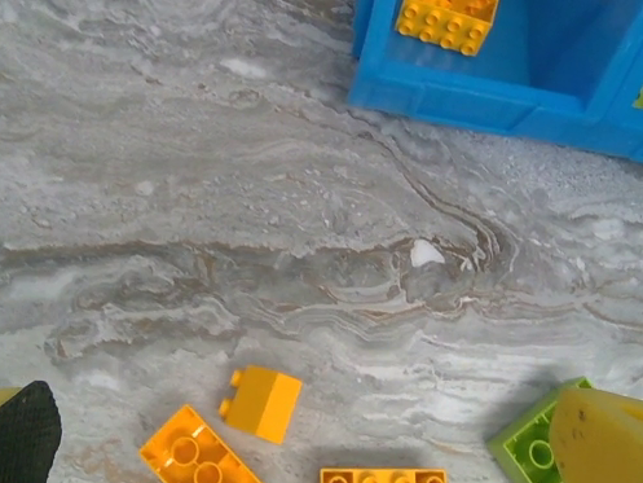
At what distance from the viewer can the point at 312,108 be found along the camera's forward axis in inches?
13.82

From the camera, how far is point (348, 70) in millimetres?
368

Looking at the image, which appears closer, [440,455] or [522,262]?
[440,455]

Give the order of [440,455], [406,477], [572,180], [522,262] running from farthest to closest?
1. [572,180]
2. [522,262]
3. [440,455]
4. [406,477]

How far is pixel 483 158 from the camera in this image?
14.10 inches

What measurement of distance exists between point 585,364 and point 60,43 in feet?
1.319

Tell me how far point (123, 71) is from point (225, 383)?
0.220m

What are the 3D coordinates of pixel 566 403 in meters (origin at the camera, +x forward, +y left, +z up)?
(0.091, -0.042, -0.028)

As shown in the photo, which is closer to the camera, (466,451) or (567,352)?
(466,451)

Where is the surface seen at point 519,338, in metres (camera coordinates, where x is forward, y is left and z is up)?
(0.313, -0.119, -0.058)

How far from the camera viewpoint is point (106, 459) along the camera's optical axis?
25.3 centimetres

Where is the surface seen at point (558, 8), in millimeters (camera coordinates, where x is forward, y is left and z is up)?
(363, -168, 166)

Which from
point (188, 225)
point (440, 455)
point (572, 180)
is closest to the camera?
point (440, 455)

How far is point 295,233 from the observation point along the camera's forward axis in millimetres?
315

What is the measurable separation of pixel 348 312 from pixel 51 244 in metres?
0.179

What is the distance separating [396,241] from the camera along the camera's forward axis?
32.4 centimetres

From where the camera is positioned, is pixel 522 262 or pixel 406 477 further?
pixel 522 262

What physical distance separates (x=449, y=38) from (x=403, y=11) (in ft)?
0.129

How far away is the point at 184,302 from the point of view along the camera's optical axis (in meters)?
0.288

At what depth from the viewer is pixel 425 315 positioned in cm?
30.9

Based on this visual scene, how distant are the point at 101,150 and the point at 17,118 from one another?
6.0 centimetres

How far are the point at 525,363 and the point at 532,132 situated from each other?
0.146 metres

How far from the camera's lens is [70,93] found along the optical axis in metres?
0.325
